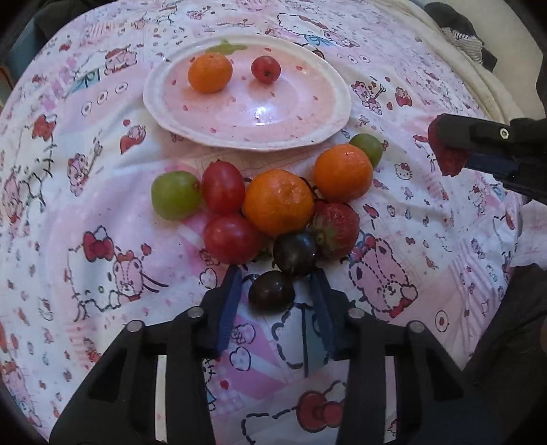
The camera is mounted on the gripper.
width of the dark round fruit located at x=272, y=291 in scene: 2.3 cm
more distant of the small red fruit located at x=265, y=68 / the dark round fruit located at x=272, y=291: The small red fruit
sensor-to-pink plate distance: 18.9 cm
